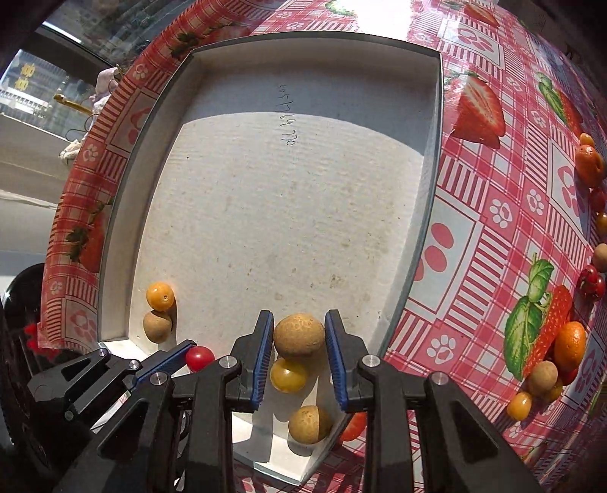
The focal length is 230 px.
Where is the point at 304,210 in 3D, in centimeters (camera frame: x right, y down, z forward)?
(0.4, -2.8, 13.3)

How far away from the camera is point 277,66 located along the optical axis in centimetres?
14.2

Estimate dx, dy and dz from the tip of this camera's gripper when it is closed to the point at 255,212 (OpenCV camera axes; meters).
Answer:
(-0.027, -0.065, 0.012)

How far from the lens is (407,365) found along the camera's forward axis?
11.7 centimetres

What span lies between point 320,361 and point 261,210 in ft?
0.318

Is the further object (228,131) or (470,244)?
(228,131)

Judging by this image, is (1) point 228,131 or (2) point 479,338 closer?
(2) point 479,338

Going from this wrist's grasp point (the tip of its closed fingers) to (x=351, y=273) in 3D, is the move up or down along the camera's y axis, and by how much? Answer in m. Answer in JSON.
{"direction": "up", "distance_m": 0.028}

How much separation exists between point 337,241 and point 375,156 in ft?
0.184

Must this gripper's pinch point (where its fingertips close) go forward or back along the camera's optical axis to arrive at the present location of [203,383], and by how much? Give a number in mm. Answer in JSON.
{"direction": "back", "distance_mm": 65}

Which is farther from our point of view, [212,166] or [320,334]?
[212,166]

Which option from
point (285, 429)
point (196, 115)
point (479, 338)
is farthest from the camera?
point (196, 115)

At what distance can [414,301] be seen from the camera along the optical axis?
0.119 meters

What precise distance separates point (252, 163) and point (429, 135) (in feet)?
0.381

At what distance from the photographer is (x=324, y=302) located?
0.421ft

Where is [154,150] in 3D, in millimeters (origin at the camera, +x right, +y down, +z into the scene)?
(-123, -93, 157)

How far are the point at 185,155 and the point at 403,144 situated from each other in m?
0.162

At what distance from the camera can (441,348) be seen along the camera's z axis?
11.2cm

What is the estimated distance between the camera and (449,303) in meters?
0.113

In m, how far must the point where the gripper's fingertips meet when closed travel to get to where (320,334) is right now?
0.020

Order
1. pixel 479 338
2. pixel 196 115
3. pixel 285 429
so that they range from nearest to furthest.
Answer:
pixel 479 338
pixel 285 429
pixel 196 115

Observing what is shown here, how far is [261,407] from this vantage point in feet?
0.452

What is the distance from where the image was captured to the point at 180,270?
0.512 ft

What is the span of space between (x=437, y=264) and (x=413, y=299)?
0.081 feet

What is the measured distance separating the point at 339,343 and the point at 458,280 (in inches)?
3.24

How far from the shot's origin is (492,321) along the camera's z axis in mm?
103

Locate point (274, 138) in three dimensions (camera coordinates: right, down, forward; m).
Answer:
(-0.015, -0.080, 0.140)
